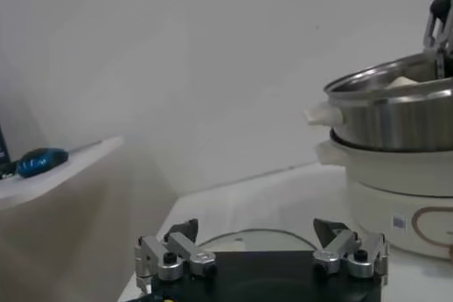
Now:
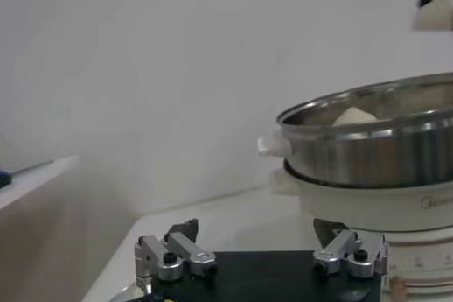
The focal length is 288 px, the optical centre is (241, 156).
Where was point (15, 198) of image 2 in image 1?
[74, 172]
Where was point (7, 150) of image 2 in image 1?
[59, 133]
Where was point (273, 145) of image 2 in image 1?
[322, 115]
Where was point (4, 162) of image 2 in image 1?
[57, 145]
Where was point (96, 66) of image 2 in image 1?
[138, 50]
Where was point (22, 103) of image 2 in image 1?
[71, 89]
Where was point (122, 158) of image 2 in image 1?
[164, 138]
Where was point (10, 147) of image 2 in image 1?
[62, 131]
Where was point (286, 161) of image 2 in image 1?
[333, 132]
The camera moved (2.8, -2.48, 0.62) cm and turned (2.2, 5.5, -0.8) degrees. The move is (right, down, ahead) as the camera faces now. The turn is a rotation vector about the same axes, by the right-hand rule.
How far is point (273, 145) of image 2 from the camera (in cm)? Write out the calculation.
In image 1: (322, 115)
Lens distortion: small
Without the rotation = (322, 115) rotated by (-2.2, -5.5, 0.8) degrees = (293, 128)
Shift in x = 293 - 273 = 20 px
Pixels from centre = 293 - 241 = 52 px
Depth = (focal length · move right - pixels from centre · move ahead) / shift = (288 · 2.8 - 52 · 0.62) / 20 = (806.4 - 32.24) / 20 = 774.16 / 20 = 38.7 cm
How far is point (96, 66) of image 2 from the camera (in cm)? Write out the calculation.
In image 1: (138, 50)
Lens distortion: small
Without the rotation = (138, 50) rotated by (-2.2, -5.5, 0.8) degrees = (109, 57)
Shift in x = 109 - 96 = 13 px
Pixels from centre = 109 - 241 = -132 px
Depth = (focal length · move right - pixels from centre · move ahead) / shift = (288 · 2.8 - (-132) · 0.62) / 13 = (806.4 - (-81.84)) / 13 = 888.24 / 13 = 68.3 cm
